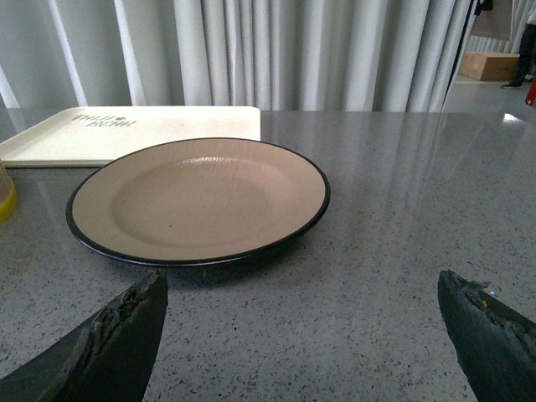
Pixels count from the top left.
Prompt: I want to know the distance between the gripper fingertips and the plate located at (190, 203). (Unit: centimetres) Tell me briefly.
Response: Distance is 25 centimetres.

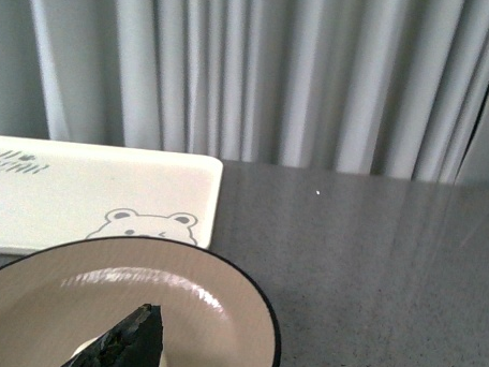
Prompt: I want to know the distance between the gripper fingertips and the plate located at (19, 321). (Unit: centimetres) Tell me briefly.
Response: Distance is 29 centimetres.

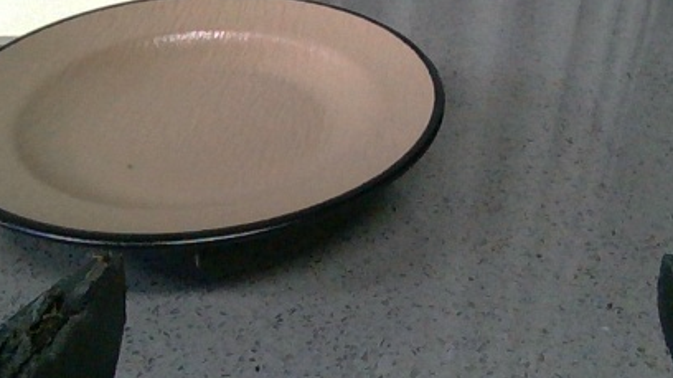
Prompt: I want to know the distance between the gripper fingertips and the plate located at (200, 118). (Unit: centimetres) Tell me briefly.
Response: Distance is 25 centimetres.

